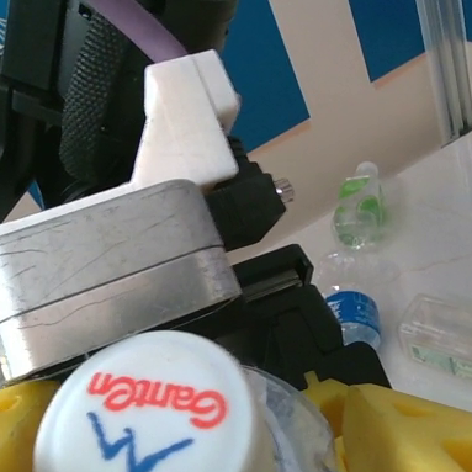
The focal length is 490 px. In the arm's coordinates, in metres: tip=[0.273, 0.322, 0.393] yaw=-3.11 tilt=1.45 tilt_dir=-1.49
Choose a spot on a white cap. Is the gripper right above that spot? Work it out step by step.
White cap: at (154, 440)
Spot straight below the gripper: (204, 404)
Gap right in the image ≈ 0.003 m
Gap up in the image ≈ -0.022 m
Image right, in the arm's axes = (cos(yaw), sin(yaw)) = (cos(-3.11), sin(-3.11)) = (-1.000, -0.032)
Image up, in the arm's axes = (-sin(yaw), cos(yaw)) = (0.032, -1.000)
Move = gap right * image right + gap up * image up = 0.003 * (-1.000, -0.032) + (-0.022) * (0.032, -1.000) = (-0.004, 0.022) m
Goal = tip + move = (0.273, 0.322) + (-0.004, 0.022) = (0.269, 0.344) m
Distance to move = sqrt((-0.004)^2 + 0.022^2) = 0.022 m
Lined up (within 0.02 m)? 0.022 >= 0.02, so no
